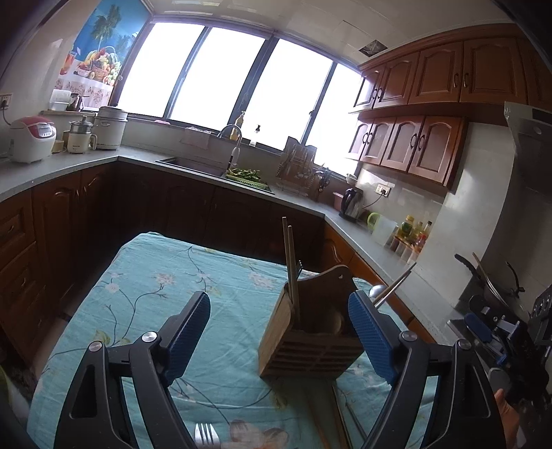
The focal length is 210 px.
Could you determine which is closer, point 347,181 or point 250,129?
point 250,129

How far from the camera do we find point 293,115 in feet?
5.78

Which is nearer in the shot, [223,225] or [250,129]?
[223,225]

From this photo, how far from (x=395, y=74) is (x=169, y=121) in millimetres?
1949

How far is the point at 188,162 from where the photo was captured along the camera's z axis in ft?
5.01

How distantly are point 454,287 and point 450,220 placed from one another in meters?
0.32

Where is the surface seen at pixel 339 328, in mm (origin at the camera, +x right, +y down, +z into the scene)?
(77, 118, 247)

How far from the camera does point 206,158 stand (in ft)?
5.24

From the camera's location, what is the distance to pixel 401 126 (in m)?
1.15

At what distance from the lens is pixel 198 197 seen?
3.908ft

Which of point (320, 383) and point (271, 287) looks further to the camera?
point (271, 287)

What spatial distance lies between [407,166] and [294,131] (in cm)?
114.1

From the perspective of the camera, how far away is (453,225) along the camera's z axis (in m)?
0.76

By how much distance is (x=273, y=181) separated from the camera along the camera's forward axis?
1717 mm

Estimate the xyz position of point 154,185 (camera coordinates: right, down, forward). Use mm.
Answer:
(-760, -312, 1104)

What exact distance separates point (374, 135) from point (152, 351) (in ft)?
6.02

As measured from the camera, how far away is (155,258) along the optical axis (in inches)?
16.85
